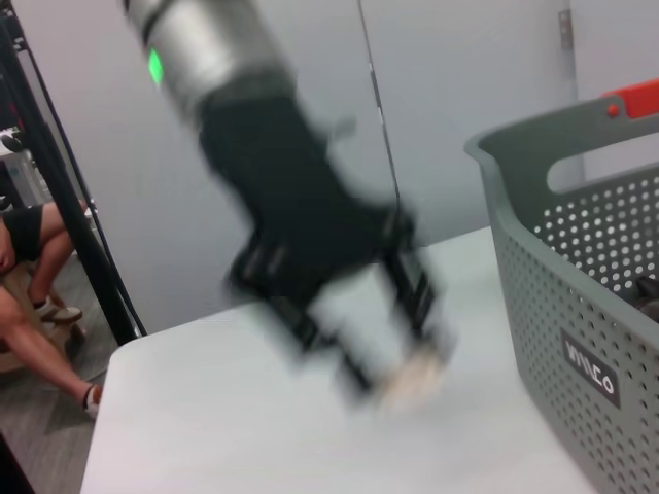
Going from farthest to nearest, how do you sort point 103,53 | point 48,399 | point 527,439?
point 48,399, point 103,53, point 527,439

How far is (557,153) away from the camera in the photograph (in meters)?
0.461

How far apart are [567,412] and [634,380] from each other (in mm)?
99

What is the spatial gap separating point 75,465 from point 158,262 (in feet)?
3.771

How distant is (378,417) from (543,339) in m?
0.156

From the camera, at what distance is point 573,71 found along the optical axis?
2.482 ft

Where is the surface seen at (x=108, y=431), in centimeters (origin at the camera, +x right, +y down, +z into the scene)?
(-19.9, 15.9, 55.2)

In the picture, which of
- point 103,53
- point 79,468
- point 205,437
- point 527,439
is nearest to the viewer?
point 527,439

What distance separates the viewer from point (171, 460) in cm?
49.5

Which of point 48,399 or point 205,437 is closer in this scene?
point 205,437

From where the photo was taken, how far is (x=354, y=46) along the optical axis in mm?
734

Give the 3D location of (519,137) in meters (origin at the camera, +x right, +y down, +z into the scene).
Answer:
(0.131, -0.081, 0.447)

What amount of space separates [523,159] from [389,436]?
0.737ft

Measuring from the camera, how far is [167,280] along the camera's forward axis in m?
0.830

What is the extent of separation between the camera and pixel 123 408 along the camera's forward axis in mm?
582

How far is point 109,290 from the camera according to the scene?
107.1cm

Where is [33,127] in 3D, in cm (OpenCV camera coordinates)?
(-46.1, -18.9, 96.2)

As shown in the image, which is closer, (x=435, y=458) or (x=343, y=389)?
(x=435, y=458)

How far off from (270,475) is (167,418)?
140mm

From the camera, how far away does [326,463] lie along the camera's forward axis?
0.450 m

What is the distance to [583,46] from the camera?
713 millimetres

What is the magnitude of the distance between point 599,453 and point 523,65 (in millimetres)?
538

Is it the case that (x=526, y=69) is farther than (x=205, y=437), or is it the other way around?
(x=526, y=69)
